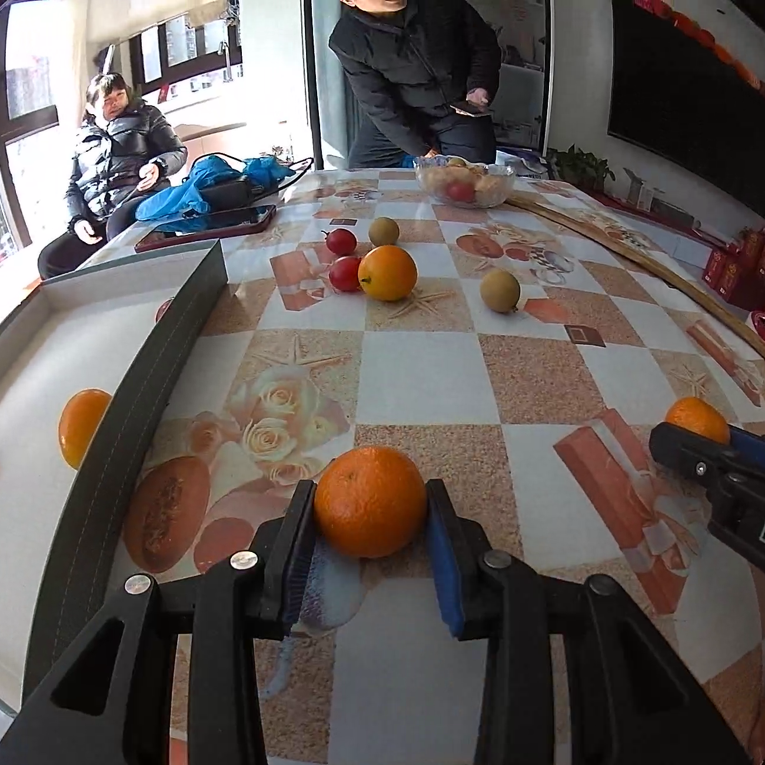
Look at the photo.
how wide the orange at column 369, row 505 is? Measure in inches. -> Looks like 1.3 in.
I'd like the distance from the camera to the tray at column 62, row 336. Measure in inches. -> 8.4 in, roughly.
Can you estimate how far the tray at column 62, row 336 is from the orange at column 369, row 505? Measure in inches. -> approx 11.4 in
